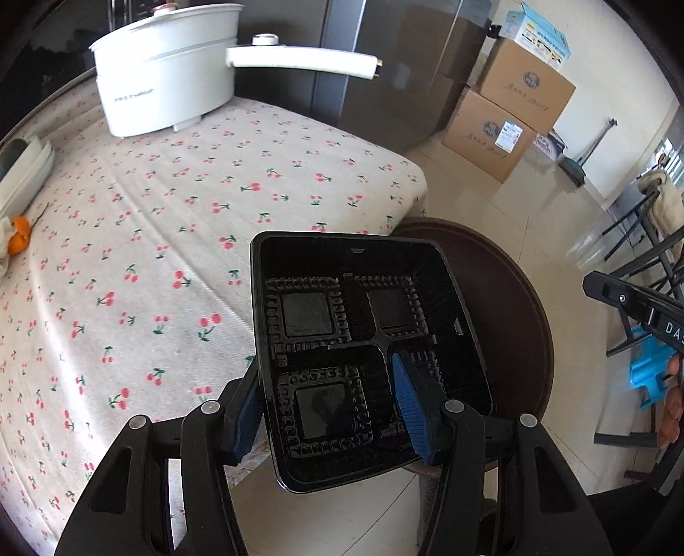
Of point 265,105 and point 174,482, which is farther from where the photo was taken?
point 265,105

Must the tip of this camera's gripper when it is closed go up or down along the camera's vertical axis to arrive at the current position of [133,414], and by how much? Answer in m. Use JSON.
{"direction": "down", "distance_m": 0.039}

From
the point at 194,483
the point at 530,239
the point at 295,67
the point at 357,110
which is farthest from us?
the point at 530,239

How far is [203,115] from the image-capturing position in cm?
29.2

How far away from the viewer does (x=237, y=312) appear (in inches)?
5.98

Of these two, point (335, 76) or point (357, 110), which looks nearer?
point (335, 76)

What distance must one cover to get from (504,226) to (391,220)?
0.815m

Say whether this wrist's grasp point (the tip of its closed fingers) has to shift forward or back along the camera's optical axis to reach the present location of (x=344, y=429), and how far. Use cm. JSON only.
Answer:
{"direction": "back", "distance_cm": 2.6}

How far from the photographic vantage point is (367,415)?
0.109 meters

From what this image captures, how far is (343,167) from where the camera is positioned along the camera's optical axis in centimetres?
24.8

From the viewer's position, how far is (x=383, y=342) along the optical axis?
0.397ft

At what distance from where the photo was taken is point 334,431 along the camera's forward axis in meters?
0.103

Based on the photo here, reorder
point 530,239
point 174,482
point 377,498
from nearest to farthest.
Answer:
point 174,482
point 377,498
point 530,239

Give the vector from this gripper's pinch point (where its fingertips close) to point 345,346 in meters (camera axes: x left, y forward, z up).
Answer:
(-0.005, -0.018, 0.009)

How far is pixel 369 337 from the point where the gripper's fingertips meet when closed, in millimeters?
22

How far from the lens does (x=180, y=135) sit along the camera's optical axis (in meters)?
0.256

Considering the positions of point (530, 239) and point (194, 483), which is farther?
point (530, 239)

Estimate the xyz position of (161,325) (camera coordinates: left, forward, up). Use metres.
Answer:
(0.109, 0.138, -0.023)

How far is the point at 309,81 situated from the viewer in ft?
1.241

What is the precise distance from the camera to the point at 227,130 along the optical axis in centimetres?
26.8

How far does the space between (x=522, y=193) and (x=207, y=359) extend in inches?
54.85

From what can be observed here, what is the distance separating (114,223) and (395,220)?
25.9 centimetres

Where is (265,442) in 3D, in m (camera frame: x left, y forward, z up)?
(0.037, 0.118, -0.082)

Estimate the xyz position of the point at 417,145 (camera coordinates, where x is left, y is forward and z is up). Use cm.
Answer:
(-34.2, 92.7, 59.0)

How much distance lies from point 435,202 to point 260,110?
0.611 metres

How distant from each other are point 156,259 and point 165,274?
0.060 feet

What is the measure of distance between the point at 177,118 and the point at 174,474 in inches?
14.95
